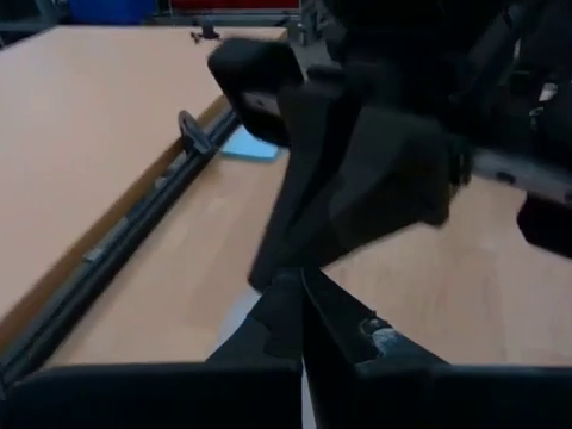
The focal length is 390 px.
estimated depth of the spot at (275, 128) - 21 cm.
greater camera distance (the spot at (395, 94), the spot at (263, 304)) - The spot at (395, 94).
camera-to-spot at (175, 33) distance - 93 cm.
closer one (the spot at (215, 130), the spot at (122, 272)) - The spot at (122, 272).
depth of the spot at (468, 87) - 14 cm.
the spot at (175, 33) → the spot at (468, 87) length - 94 cm.
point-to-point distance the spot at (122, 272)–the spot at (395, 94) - 31 cm.
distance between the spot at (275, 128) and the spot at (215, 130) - 34 cm.
